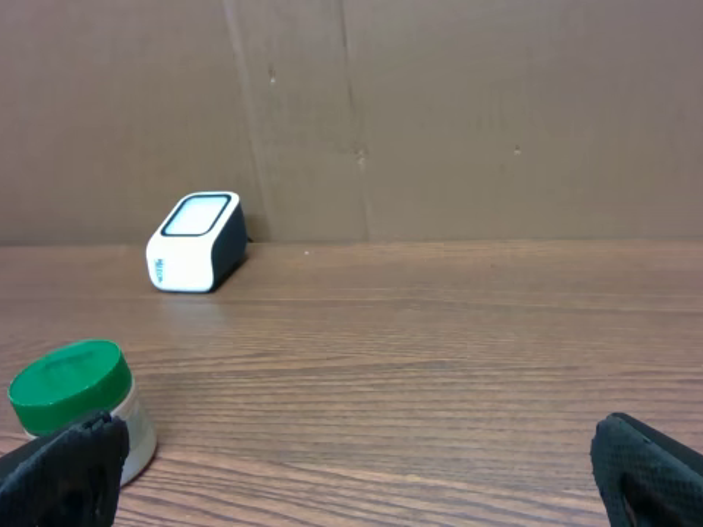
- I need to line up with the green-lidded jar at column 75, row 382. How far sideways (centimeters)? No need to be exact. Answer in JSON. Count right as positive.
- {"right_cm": -18}
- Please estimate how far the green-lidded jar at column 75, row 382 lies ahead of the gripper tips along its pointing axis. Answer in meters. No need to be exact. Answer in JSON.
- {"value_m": 0.16}
